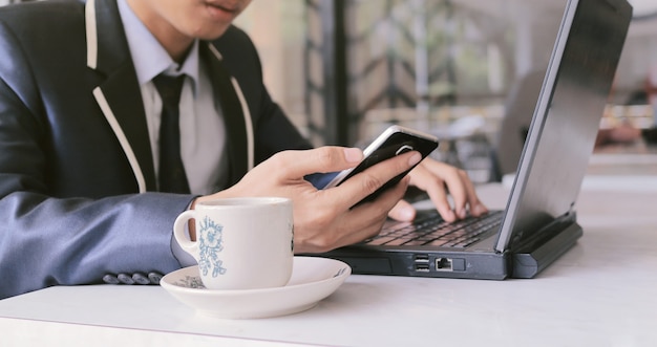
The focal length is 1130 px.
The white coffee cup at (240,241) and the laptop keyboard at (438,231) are 13 inches apart.
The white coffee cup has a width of 3 inches.
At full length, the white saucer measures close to 5 inches.
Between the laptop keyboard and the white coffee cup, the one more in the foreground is the white coffee cup.
